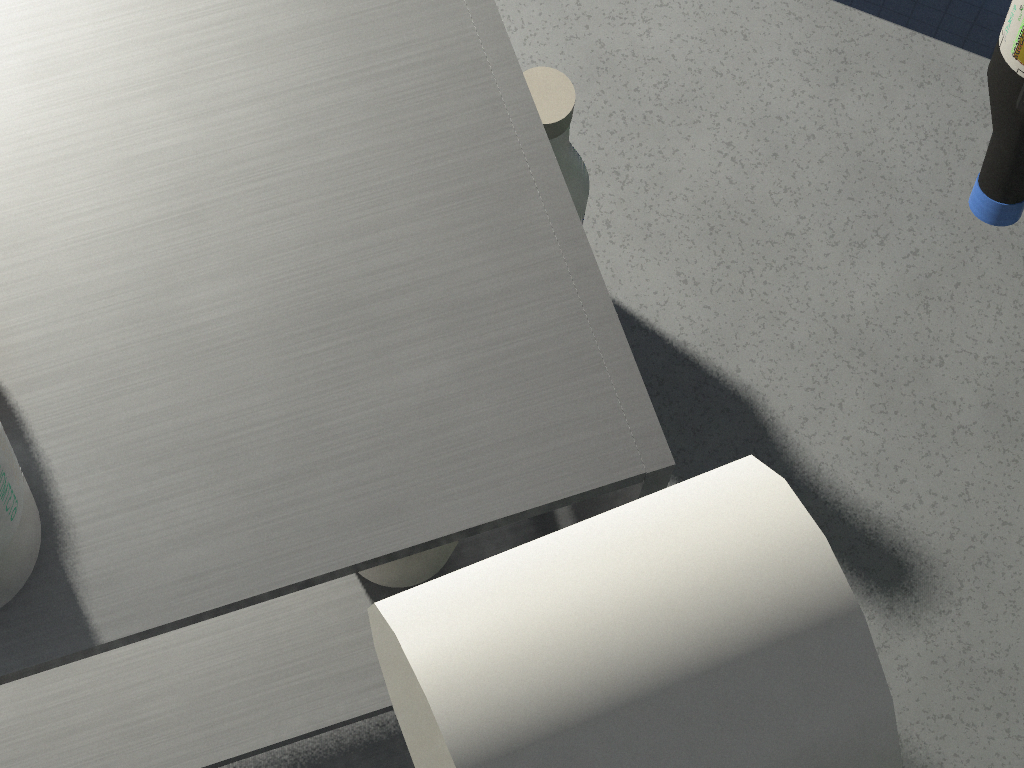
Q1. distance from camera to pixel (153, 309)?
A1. about 77.1 cm

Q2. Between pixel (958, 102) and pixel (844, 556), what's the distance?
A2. about 28.9 cm

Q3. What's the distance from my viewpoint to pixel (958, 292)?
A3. about 129.4 cm

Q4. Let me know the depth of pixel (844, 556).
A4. about 123.4 cm

